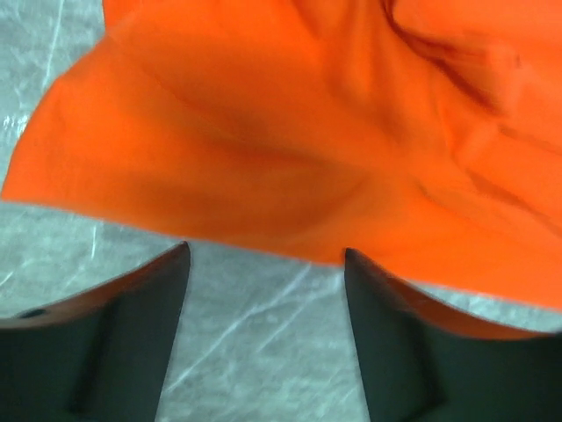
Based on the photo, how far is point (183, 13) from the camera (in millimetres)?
146

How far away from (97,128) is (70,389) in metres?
0.119

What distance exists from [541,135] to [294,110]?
0.570 feet

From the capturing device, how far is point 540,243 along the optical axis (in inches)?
10.71

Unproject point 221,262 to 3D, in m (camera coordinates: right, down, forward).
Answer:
(-0.036, 0.031, 0.216)

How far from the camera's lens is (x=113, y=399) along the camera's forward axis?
0.082 metres

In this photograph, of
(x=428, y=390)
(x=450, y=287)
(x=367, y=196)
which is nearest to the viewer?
(x=428, y=390)

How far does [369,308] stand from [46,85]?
171 mm

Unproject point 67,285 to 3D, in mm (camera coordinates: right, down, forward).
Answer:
(-124, 42, 199)

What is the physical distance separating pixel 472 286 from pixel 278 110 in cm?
21.4

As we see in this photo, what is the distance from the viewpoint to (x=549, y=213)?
26.0cm

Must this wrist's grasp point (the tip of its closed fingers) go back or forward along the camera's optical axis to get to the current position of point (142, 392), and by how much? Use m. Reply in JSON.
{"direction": "back", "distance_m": 0.051}

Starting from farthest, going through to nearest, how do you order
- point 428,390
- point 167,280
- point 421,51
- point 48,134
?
point 421,51 → point 48,134 → point 167,280 → point 428,390

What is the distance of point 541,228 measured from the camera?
26.6 cm

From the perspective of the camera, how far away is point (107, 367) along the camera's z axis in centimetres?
7.8

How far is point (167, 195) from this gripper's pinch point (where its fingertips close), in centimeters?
6.5

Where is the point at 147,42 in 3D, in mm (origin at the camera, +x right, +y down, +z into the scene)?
(-56, -72, 145)

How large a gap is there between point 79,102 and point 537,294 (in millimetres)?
367

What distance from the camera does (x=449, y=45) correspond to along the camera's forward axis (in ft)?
0.534

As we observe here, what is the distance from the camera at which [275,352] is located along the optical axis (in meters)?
0.257

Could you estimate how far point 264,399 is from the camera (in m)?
0.275

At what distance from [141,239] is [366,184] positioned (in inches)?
5.35

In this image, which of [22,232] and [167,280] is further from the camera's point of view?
[22,232]

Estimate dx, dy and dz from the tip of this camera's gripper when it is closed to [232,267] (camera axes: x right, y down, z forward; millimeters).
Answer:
(-24, 17, 70)

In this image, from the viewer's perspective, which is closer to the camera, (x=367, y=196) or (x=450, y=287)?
(x=367, y=196)

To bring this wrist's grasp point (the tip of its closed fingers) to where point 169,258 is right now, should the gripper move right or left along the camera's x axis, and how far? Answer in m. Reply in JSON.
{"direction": "left", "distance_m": 0.034}
